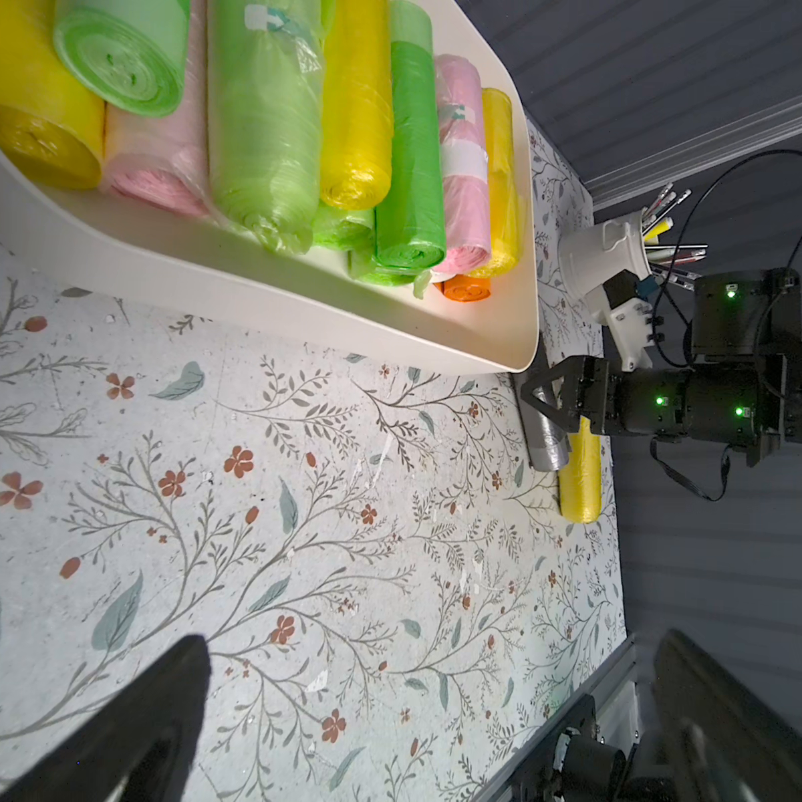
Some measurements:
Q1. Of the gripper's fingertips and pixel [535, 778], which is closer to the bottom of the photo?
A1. Pixel [535, 778]

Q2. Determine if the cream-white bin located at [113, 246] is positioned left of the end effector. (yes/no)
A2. Yes

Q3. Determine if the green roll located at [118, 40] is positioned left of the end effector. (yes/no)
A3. Yes

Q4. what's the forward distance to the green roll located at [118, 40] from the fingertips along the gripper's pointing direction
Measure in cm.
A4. Approximately 13.2 cm

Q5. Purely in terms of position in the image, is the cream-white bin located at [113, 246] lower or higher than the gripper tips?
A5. Higher

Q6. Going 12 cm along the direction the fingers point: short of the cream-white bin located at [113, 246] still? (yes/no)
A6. No

